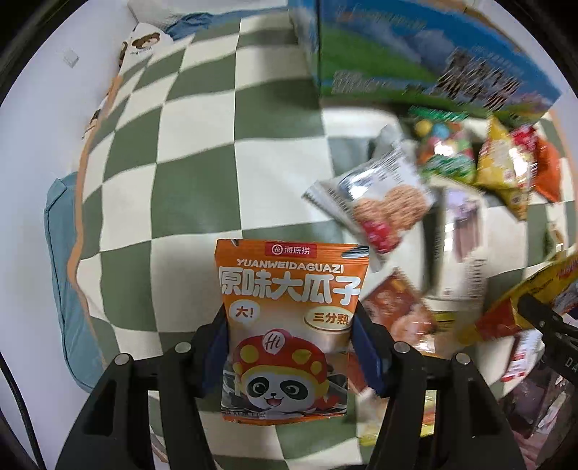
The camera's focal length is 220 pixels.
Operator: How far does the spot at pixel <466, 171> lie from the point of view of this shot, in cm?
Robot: approx. 14.9 cm
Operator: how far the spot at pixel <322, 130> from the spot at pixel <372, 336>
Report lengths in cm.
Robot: approx. 15.1 cm
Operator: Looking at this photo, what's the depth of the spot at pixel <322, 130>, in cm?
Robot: approx. 16.1 cm
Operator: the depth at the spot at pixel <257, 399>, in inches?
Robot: approx. 3.3 in
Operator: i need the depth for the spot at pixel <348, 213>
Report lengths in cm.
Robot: approx. 15.3 cm
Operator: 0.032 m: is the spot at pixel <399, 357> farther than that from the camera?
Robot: yep
